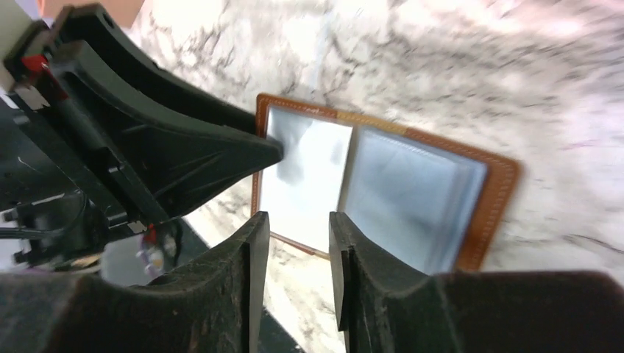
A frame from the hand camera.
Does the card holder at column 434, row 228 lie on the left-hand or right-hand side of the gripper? Right
